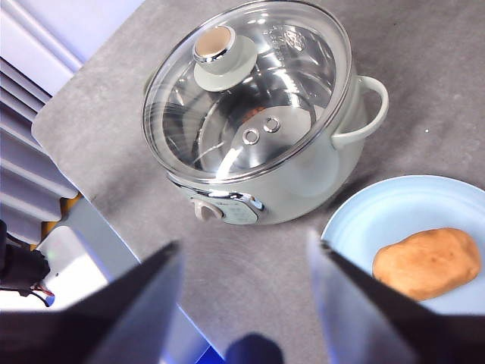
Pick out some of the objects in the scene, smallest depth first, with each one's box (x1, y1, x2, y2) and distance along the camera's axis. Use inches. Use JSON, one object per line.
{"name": "light blue plate", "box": [322, 175, 485, 315], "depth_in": 14.8}
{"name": "white electric cooking pot", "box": [142, 1, 389, 224], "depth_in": 19.5}

